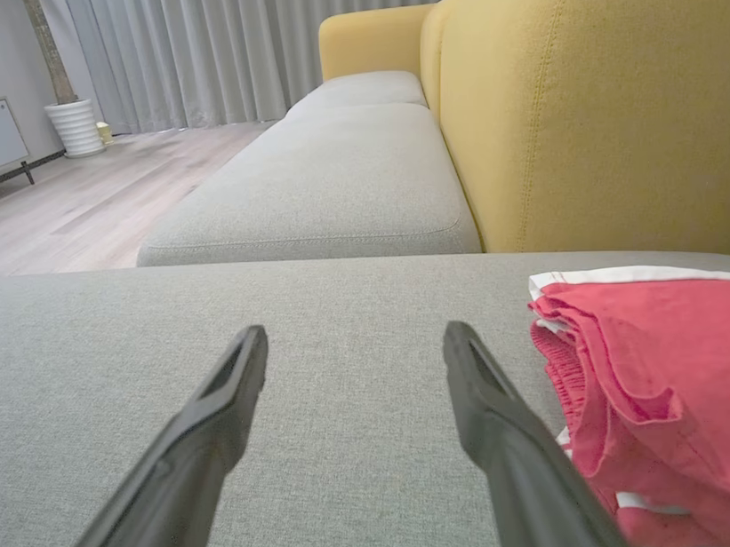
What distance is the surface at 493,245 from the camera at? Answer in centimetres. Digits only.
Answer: 67.1
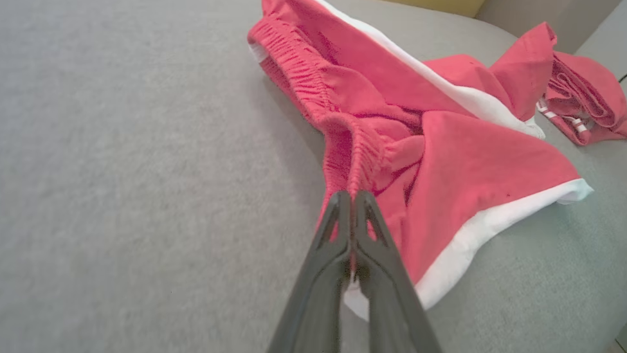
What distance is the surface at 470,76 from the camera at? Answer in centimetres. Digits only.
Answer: 23.1
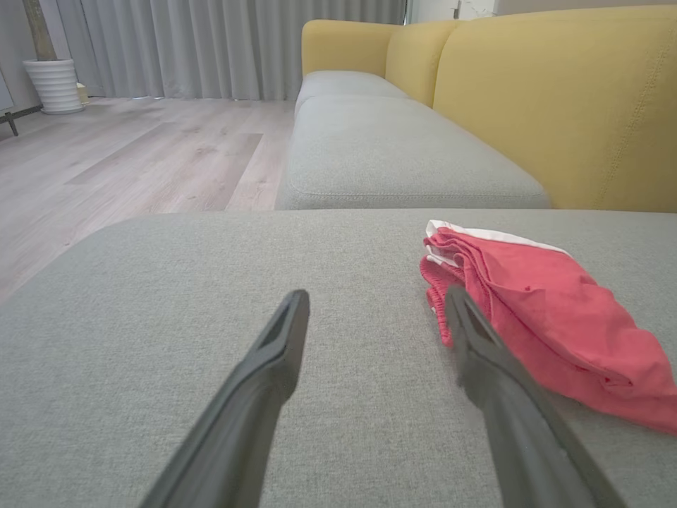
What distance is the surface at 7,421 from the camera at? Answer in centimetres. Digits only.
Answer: 22.1
